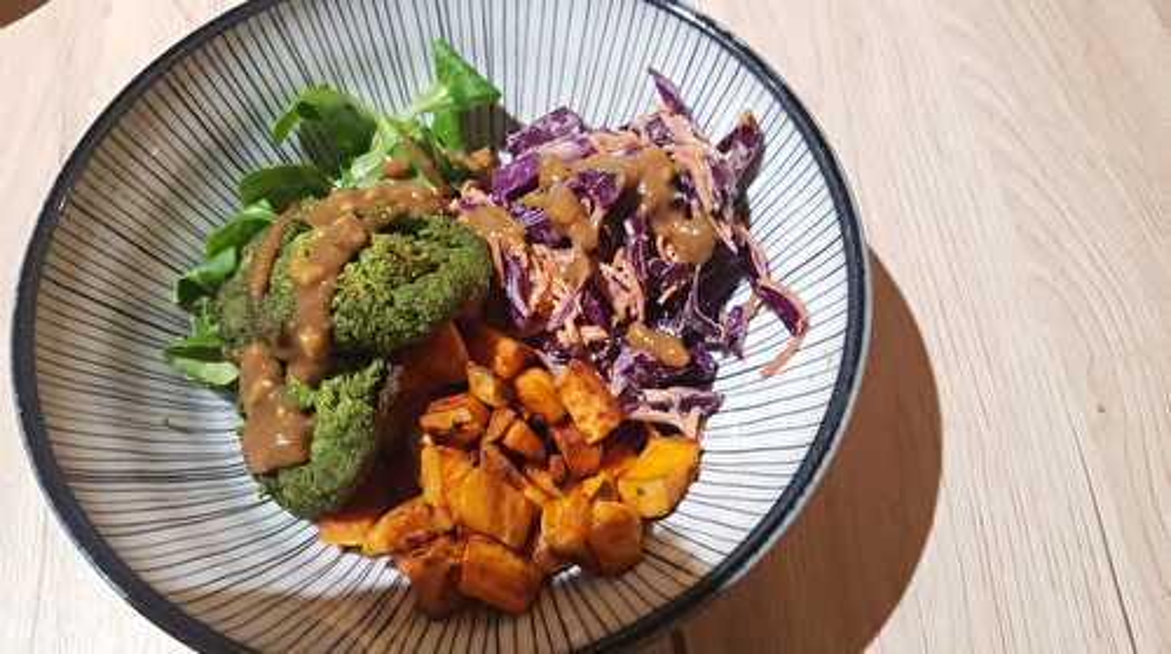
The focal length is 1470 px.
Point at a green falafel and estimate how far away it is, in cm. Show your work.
Pixel: (373, 289)
Opposite edges: (221, 322), (490, 263)
Span in pixels = √((490 − 221)² + (322 − 263)²) = 275 px
Actual span ≈ 6.6 cm
Distance = focal length × actual span / span in pixels = 1470 × 6.6 / 275 = 35.3 cm
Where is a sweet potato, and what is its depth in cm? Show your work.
Pixel: (492, 509)
Opposite edges: (460, 486), (530, 530)
Span in pixels = √((530 − 460)² + (530 − 486)²) = 83 px
Actual span ≈ 1.9 cm
Distance = focal length × actual span / span in pixels = 1470 × 1.9 / 83 = 33.7 cm
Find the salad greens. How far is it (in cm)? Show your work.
Pixel: (329, 167)
Opposite edges: (165, 350), (462, 59)
Span in pixels = √((462 − 165)² + (350 − 59)²) = 416 px
Actual span ≈ 11.3 cm
Distance = focal length × actual span / span in pixels = 1470 × 11.3 / 416 = 39.9 cm
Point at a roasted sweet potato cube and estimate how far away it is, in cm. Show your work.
Pixel: (589, 402)
Opposite edges: (567, 364), (607, 434)
Span in pixels = √((607 − 567)² + (434 − 364)²) = 81 px
Actual span ≈ 2.0 cm
Distance = focal length × actual span / span in pixels = 1470 × 2.0 / 81 = 36.3 cm
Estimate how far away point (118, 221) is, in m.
0.38
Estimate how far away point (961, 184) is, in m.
0.42
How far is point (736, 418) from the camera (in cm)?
36.5
